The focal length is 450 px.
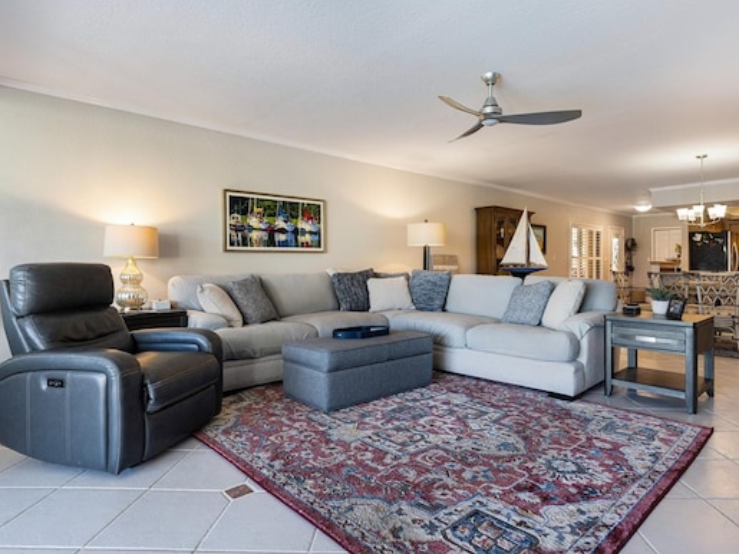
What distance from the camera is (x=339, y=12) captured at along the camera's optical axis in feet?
7.97

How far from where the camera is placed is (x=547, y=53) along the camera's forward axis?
2.82m

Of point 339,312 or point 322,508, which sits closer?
point 322,508

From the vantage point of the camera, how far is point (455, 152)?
538 cm

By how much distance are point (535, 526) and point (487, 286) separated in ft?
9.83

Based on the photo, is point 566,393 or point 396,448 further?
point 566,393

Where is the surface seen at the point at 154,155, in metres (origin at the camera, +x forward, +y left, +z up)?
(4.11, 1.90, 1.07)

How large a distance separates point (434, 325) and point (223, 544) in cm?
274

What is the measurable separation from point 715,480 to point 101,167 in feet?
15.0

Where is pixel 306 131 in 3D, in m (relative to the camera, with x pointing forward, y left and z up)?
(4.59, 0.63, 1.46)

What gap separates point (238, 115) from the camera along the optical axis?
4.16m

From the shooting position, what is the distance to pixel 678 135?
178 inches

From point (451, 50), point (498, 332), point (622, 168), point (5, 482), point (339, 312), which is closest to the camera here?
point (5, 482)

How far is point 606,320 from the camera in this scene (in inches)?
126

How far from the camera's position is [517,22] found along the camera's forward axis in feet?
8.09

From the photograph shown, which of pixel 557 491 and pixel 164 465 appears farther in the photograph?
pixel 164 465

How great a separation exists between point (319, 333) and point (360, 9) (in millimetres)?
2439

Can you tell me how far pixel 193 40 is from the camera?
110 inches

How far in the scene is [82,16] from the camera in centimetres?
255

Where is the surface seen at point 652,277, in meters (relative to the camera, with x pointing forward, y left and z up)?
(5.36, -3.44, -0.01)

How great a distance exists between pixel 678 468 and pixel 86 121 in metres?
4.63

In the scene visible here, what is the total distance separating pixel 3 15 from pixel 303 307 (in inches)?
115

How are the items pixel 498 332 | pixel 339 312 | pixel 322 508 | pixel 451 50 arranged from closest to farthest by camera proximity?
1. pixel 322 508
2. pixel 451 50
3. pixel 498 332
4. pixel 339 312
